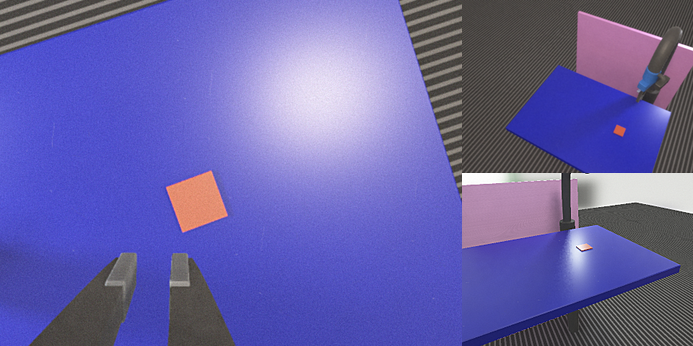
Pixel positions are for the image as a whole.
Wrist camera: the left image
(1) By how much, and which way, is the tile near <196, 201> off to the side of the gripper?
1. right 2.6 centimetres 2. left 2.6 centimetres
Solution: 1
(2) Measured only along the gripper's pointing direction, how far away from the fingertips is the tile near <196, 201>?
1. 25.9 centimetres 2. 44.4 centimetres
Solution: 1
